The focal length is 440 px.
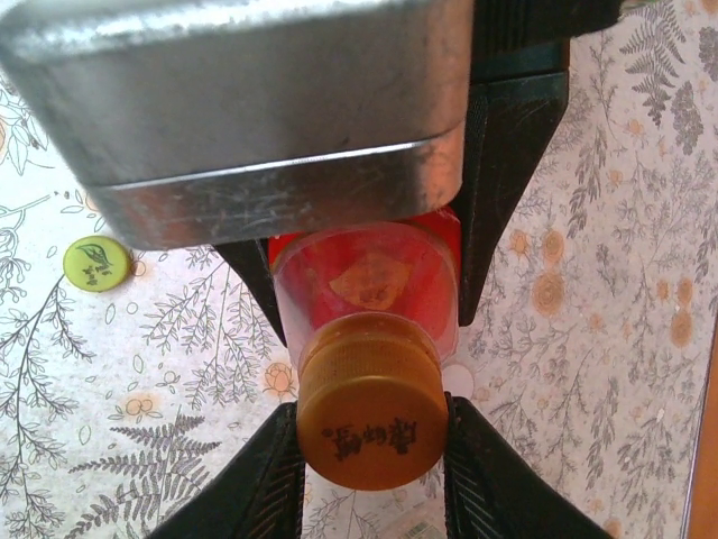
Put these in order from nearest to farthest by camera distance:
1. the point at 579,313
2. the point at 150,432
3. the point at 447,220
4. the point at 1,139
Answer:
1. the point at 447,220
2. the point at 1,139
3. the point at 150,432
4. the point at 579,313

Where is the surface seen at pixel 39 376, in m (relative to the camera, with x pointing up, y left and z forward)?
(-0.054, 0.168, 0.225)

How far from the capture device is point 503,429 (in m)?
0.361

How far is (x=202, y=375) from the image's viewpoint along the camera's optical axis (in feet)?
0.852

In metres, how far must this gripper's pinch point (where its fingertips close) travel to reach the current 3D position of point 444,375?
0.245

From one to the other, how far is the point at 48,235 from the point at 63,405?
0.091m

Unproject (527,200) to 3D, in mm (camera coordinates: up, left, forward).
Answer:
(61, -139, 364)

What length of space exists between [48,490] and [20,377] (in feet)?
0.204

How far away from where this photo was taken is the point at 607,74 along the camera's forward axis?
0.400m

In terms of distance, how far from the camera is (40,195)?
0.223 metres

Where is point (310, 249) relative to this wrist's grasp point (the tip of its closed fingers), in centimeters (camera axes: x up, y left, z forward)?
(3.8, 1.5, 1.5)

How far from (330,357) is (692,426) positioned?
0.565 m

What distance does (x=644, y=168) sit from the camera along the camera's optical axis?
1.402ft

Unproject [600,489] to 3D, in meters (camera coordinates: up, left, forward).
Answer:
(-0.207, -0.231, 0.416)

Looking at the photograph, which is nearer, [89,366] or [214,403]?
[89,366]

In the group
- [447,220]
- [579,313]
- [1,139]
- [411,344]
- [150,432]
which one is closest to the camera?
[411,344]

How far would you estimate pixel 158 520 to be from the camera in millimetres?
252

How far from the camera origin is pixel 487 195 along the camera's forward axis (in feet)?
0.359

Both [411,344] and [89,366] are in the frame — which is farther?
[89,366]

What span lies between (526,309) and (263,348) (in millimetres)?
222

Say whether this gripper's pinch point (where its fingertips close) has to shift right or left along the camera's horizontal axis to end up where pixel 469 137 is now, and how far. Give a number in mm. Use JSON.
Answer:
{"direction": "right", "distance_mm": 24}

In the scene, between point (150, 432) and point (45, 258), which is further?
point (150, 432)

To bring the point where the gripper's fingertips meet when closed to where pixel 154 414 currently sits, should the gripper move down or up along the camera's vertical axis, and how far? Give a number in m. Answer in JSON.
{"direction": "down", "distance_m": 0.049}

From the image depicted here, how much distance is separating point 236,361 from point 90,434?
0.085 m

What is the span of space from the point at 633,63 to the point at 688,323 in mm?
277

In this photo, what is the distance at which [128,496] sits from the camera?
245 mm

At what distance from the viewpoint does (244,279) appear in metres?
0.124
